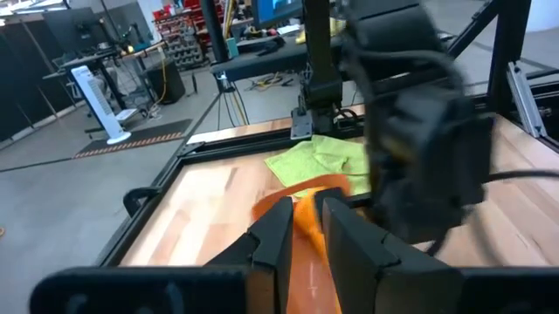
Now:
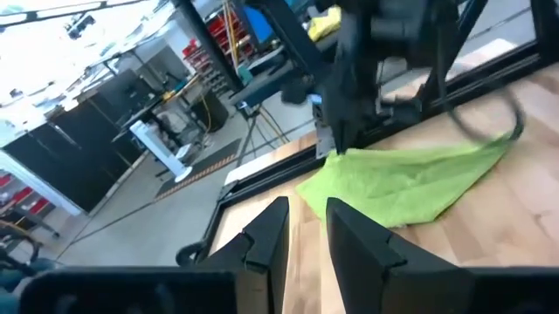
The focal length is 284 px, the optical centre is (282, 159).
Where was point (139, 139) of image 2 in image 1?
[78, 86]
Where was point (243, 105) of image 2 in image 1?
[222, 77]
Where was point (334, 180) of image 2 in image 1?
[305, 160]
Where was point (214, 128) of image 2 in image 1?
[166, 101]
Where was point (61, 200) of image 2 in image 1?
out of view
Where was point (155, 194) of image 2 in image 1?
[78, 150]
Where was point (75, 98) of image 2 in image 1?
[3, 17]
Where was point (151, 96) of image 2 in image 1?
[103, 46]
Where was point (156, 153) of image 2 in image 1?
[95, 106]
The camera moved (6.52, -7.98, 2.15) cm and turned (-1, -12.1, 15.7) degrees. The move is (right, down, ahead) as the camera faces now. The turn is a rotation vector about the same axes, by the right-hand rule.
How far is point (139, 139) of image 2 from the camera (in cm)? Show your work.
Same point in image 1: (78, 86)
Lens distortion: small
Without the rotation = (78, 86) rotated by (1, 12.1, -15.7) degrees = (146, 133)
Disparity in x = 146 - 139 = 7 px, too small to triangulate
Estimated depth ≈ 365.3 cm
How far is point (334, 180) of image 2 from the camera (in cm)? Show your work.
Same point in image 1: (305, 160)
Lens distortion: small
Without the rotation = (305, 160) rotated by (1, 12.1, -15.7) degrees = (365, 140)
Disparity in y = 140 - 180 = -40 px
Pixels from centre = 140 - 159 = -19 px
Depth = (focal length * move down - pixels from centre * move ahead) / disparity = (284 * (-7.98) - (-19) * 2.15) / (-40) = (-2266.32 - (-40.85)) / (-40) = -2225.47 / (-40) = 55.6 cm
